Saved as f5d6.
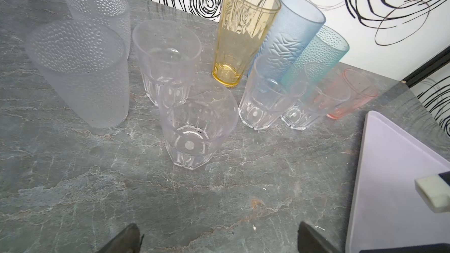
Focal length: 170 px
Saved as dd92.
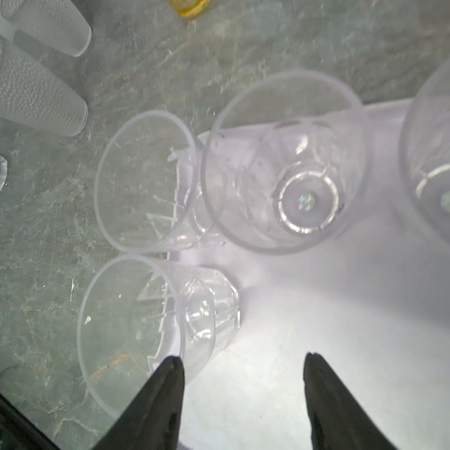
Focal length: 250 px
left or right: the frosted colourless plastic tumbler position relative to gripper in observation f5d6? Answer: left
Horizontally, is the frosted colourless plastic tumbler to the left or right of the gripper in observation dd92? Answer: left
